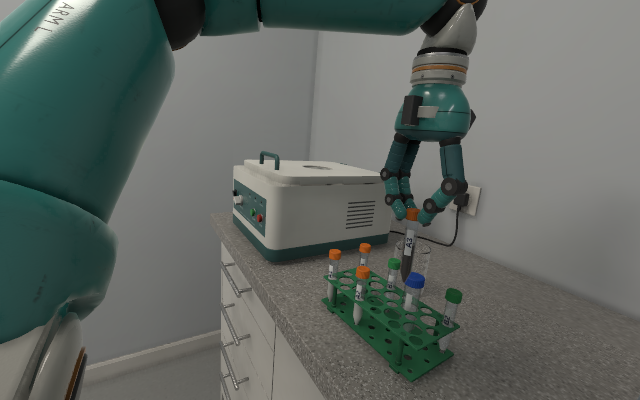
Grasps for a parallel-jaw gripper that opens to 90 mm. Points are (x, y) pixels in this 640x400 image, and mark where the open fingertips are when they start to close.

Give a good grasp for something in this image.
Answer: [[434, 306], [466, 317]]

